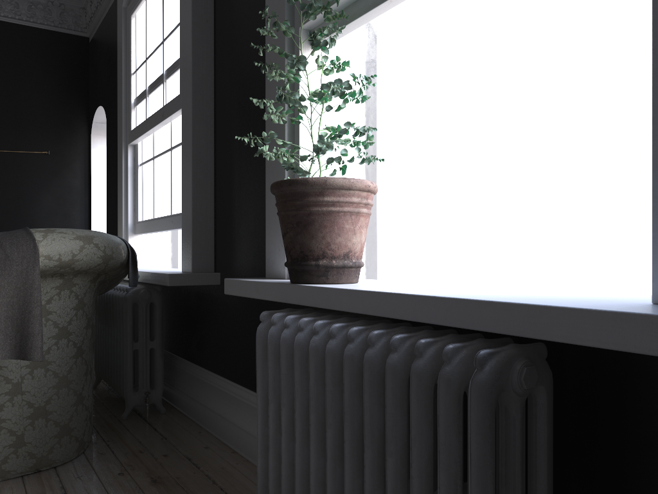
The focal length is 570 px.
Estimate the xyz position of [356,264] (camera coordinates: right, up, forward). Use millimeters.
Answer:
(93, -19, 1897)

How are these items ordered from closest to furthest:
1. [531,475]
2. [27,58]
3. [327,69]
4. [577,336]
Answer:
[577,336]
[531,475]
[327,69]
[27,58]

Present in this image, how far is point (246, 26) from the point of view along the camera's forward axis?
2.92 meters

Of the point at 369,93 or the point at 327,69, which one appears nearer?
the point at 327,69

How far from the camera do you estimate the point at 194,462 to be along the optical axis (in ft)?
9.12

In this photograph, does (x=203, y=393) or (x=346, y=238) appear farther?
(x=203, y=393)

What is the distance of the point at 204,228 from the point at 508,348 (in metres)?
2.38

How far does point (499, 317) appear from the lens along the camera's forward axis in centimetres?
117

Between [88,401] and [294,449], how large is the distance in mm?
1669

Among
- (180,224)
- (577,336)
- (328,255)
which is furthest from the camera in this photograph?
(180,224)

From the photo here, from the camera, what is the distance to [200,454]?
9.48 feet

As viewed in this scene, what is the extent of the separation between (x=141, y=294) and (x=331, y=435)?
2322 mm

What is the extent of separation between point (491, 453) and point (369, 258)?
1.48 m

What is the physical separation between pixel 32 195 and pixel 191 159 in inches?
154

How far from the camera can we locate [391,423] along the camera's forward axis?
1.32 m

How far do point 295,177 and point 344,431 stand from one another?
3.65 feet

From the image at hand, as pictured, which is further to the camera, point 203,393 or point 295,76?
point 203,393

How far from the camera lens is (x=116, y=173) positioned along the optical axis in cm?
541

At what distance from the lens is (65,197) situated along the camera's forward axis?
253 inches

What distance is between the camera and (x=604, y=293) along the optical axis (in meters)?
1.40

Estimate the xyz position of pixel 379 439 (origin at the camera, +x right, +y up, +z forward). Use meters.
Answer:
(0.12, -0.44, 1.40)

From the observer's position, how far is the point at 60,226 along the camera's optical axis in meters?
6.40

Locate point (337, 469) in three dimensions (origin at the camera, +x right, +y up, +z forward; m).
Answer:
(0.02, -0.57, 1.54)
